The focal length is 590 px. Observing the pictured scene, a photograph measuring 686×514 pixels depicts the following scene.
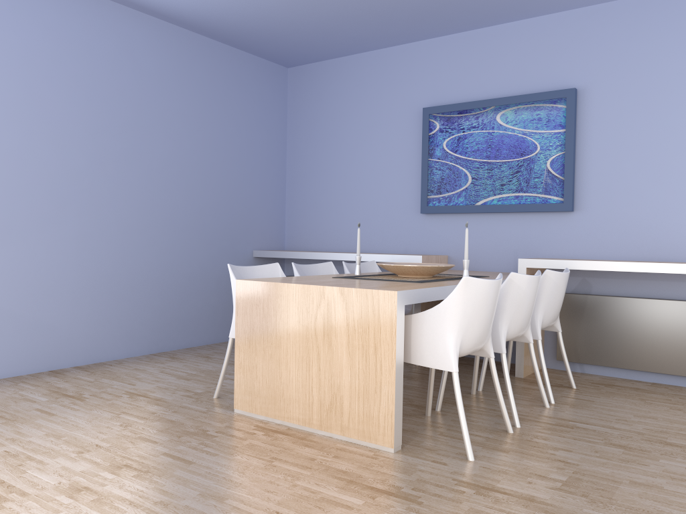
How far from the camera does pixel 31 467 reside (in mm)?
2382

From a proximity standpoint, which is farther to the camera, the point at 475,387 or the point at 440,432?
the point at 475,387

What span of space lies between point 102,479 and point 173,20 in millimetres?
3760

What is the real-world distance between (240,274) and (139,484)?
156cm

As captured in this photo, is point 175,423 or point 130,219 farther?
point 130,219

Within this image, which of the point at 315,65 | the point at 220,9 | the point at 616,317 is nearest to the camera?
the point at 616,317

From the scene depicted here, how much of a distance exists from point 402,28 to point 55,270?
3259mm

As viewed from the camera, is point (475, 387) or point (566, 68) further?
point (566, 68)

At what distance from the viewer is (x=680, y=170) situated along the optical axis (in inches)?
158

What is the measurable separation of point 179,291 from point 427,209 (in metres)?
2.21

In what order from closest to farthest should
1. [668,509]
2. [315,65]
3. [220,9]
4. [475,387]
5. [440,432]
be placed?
[668,509]
[440,432]
[475,387]
[220,9]
[315,65]

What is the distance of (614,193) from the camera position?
14.0 feet

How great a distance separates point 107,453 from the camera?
2.55m

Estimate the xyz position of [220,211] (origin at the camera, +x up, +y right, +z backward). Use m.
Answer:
(0.41, -1.10, -5.36)

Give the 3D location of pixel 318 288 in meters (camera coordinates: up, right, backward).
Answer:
(-0.15, -0.12, -2.86)

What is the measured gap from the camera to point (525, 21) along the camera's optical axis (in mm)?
4623

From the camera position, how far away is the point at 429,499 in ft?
7.07

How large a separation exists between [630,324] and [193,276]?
3.44 metres

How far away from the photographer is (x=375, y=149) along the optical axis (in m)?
5.43

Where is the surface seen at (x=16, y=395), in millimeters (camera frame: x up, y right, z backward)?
(-808, -1899, -3454)

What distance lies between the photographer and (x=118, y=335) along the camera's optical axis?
4552 mm

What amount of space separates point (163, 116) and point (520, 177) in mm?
2891

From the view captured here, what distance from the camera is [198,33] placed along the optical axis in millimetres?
5087
